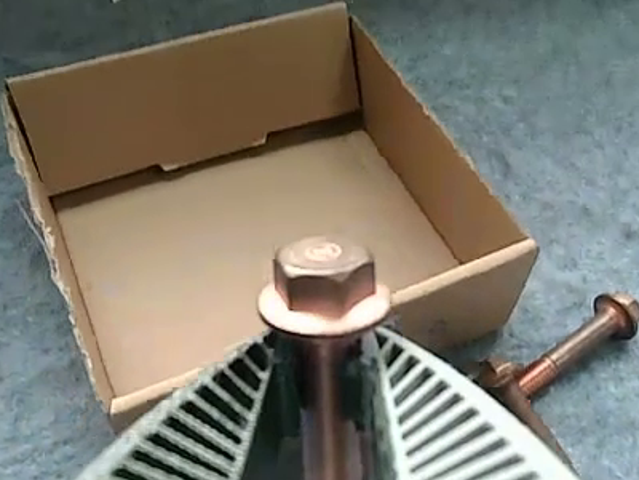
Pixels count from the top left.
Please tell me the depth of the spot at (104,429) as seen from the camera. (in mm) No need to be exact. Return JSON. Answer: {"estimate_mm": 259}
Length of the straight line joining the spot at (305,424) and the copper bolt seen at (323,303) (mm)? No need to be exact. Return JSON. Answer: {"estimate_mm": 24}
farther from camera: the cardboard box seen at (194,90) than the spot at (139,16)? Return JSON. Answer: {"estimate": false}
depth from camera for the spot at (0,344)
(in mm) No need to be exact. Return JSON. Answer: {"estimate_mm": 278}
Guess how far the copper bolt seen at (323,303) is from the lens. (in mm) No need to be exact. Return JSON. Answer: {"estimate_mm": 117}
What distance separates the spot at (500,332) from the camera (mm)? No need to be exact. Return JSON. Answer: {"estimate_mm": 290}
